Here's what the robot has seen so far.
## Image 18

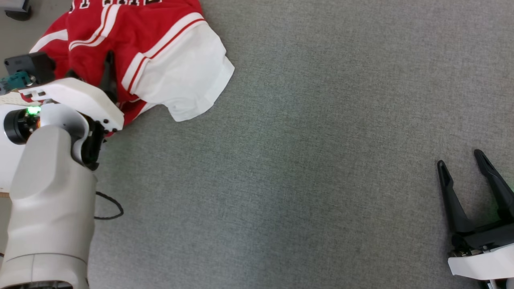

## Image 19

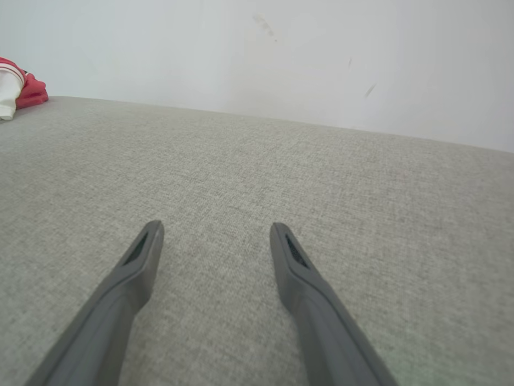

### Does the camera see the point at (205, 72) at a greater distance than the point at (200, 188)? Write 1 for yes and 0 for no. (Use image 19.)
1

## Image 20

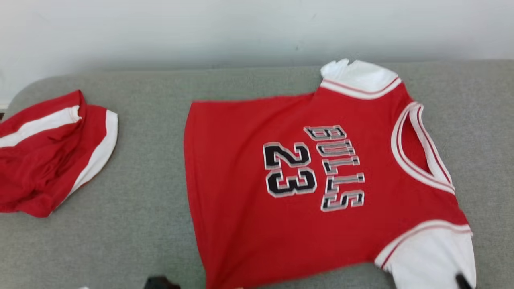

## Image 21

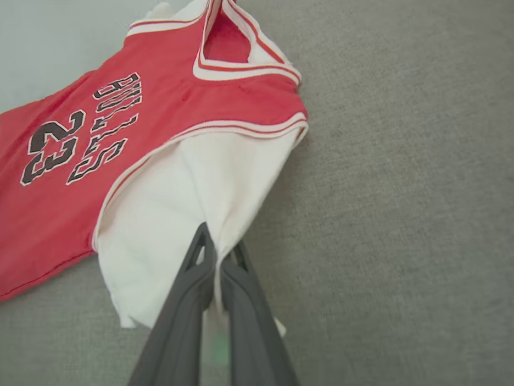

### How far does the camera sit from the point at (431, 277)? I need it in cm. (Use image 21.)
13.4 cm

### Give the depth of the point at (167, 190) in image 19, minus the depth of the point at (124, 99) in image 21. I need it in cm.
-10.8 cm

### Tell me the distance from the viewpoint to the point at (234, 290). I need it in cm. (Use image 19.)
9.5 cm

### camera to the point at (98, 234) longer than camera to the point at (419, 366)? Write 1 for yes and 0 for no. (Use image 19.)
1

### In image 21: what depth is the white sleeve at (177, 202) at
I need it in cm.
13.7 cm

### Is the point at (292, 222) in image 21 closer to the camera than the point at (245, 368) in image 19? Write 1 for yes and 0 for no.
0

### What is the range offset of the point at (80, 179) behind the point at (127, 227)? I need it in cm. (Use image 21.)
6.2 cm

